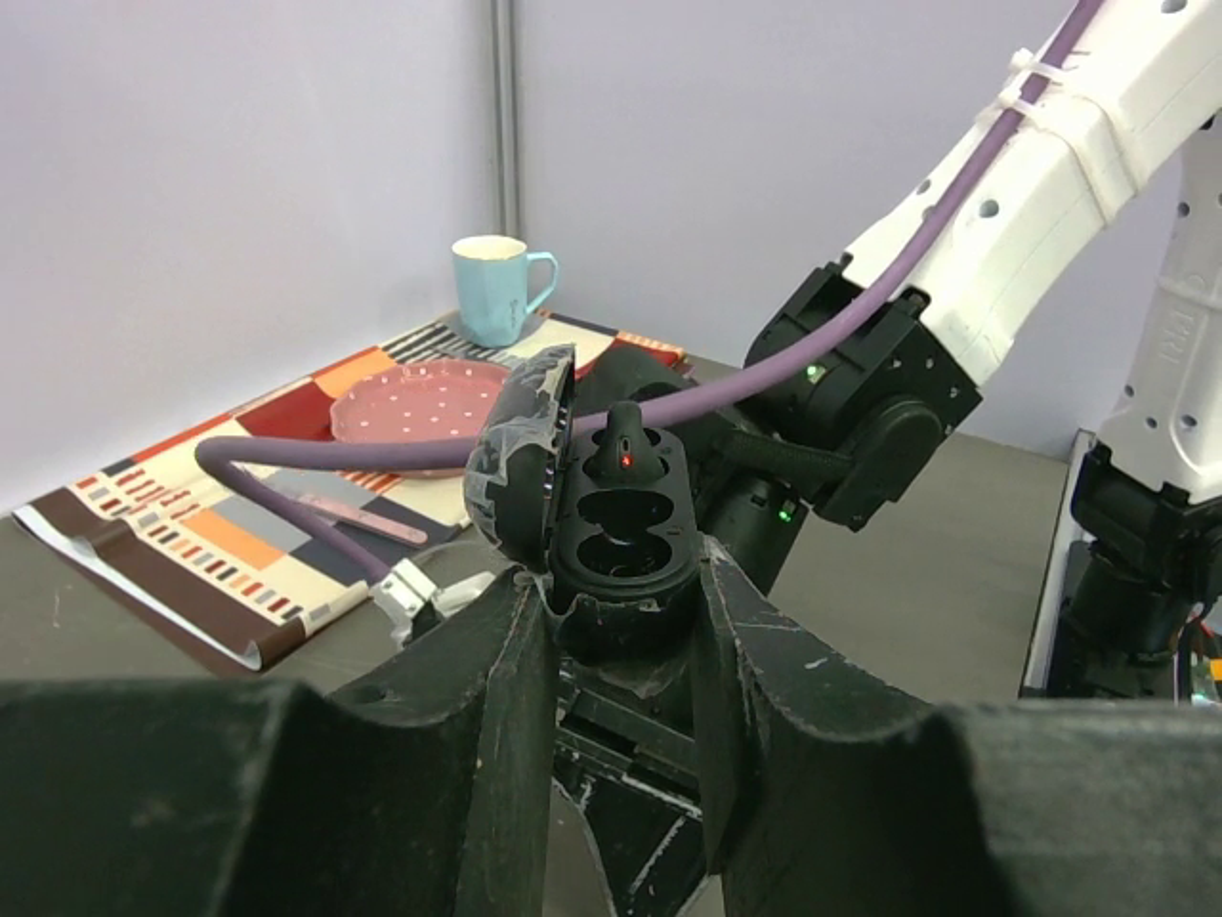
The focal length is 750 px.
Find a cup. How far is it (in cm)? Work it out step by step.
Location: (489, 262)
Endpoints: (505, 237), (505, 346)
Apparent span = 346 - 237 = 109 px
Actual span ≈ 12.4 cm
Depth = focal length * actual span / apparent span = 750 * 12.4 / 109 = 85.3 cm
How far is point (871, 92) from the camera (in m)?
0.71
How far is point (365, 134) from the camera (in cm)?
79.2
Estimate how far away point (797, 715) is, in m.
0.07
